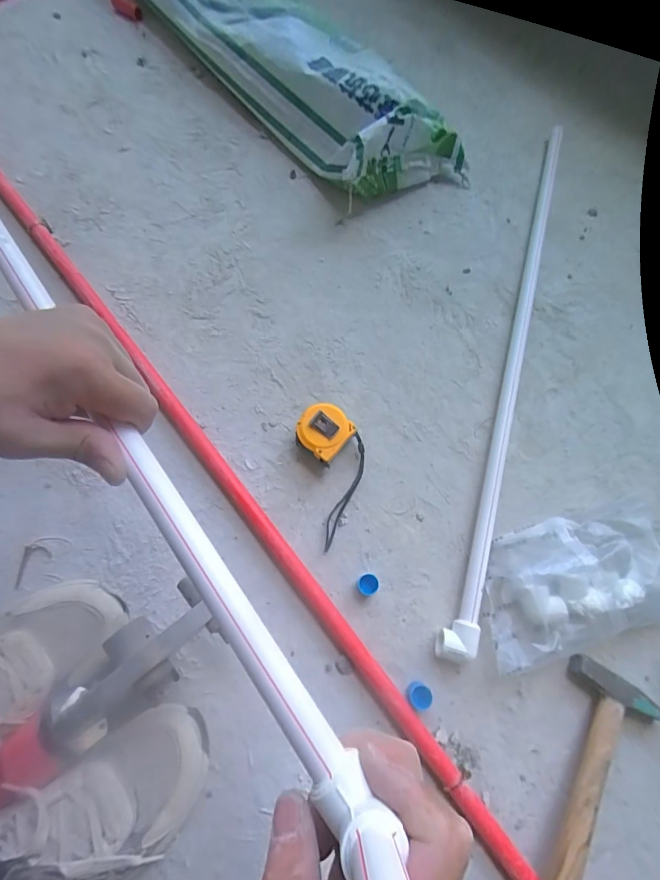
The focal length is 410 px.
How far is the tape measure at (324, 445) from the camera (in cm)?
49.2
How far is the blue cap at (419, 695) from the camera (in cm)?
43.4
